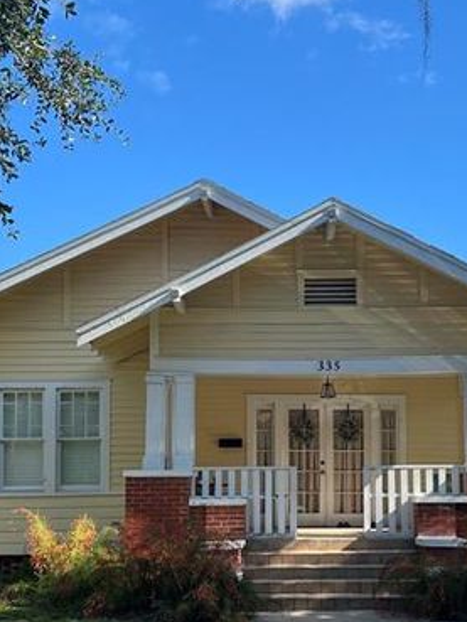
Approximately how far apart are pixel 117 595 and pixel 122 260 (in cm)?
684

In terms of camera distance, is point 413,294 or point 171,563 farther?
point 413,294

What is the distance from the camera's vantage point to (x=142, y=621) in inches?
388

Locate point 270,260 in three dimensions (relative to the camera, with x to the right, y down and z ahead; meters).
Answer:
(0.55, -0.72, 13.01)

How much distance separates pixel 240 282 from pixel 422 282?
2641mm

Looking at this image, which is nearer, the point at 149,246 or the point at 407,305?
the point at 407,305

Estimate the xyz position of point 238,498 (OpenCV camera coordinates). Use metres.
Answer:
(0.06, 2.54, 11.78)

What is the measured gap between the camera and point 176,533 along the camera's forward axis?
1121 centimetres

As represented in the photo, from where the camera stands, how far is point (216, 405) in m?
15.2

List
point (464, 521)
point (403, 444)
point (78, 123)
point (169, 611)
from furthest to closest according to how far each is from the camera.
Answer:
1. point (403, 444)
2. point (464, 521)
3. point (169, 611)
4. point (78, 123)

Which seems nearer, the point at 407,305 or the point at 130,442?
the point at 407,305

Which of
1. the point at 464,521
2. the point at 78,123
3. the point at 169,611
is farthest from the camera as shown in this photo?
the point at 464,521

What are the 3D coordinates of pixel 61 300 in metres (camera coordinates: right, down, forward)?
(-2.91, -0.14, 15.45)

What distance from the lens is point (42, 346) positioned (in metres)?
15.3

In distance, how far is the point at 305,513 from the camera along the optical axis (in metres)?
14.6

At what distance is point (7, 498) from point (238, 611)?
628 centimetres

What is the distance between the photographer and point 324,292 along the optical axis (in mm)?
12949

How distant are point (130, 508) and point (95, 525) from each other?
3.08 m

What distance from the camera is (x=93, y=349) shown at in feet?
48.4

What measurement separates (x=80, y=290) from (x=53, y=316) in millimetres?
626

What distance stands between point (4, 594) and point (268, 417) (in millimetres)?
5249

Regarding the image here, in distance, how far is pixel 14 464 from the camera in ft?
49.4

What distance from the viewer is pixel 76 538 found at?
1164 cm
